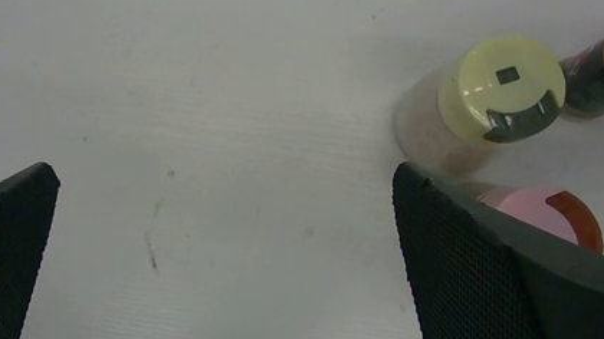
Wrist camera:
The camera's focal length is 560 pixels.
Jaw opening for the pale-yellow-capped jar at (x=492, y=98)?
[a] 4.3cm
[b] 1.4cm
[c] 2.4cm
a
